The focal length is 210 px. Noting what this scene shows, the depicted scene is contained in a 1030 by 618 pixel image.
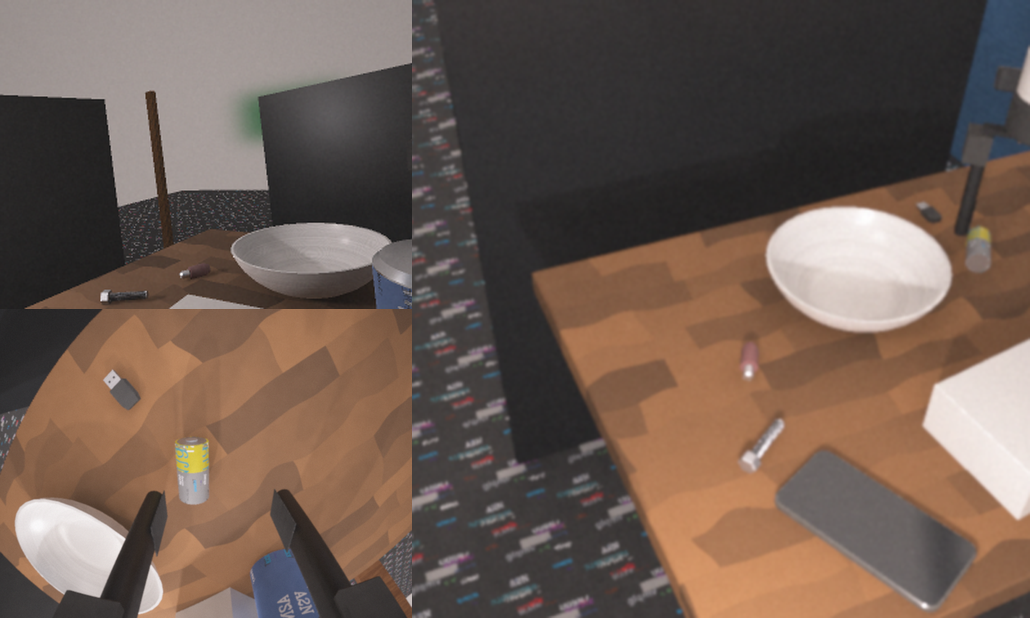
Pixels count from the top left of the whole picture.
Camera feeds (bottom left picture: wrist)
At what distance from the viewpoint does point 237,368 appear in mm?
151

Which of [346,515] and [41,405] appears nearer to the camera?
[41,405]

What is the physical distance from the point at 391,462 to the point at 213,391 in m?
0.23

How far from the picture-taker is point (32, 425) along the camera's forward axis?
0.539 feet

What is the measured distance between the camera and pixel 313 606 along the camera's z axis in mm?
141

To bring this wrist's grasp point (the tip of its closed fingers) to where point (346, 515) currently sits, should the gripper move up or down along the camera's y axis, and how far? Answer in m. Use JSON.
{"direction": "down", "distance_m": 0.034}

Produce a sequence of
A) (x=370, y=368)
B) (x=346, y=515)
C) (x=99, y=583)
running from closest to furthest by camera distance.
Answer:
1. (x=370, y=368)
2. (x=346, y=515)
3. (x=99, y=583)

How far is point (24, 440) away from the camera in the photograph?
0.17m

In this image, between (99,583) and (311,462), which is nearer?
(311,462)

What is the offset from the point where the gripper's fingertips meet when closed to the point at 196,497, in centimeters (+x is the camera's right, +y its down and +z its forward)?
(-1.8, -0.2, 1.7)

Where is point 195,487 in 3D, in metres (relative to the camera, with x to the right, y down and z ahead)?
(-0.008, 0.019, 0.161)

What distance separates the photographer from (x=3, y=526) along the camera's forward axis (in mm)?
224

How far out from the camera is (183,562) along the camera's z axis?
22.9 centimetres

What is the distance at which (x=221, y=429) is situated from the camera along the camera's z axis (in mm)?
169

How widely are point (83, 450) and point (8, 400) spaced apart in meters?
0.58

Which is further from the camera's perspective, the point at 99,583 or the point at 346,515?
the point at 99,583

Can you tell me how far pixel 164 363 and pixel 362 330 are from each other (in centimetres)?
19.1

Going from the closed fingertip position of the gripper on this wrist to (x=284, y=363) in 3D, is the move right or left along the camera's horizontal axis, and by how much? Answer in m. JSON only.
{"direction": "right", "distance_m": 0.055}

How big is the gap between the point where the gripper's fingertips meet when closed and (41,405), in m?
0.20

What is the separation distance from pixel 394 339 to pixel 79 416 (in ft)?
1.09

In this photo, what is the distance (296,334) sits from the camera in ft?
0.45

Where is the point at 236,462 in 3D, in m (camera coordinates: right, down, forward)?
(0.026, -0.001, 0.181)

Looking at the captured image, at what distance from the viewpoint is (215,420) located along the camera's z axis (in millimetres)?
167

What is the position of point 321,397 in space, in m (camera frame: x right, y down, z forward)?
(0.103, -0.058, 0.157)

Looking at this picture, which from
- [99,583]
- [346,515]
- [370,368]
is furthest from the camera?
[99,583]

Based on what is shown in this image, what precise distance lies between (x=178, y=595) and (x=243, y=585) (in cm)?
9.6

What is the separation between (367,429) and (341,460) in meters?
0.05
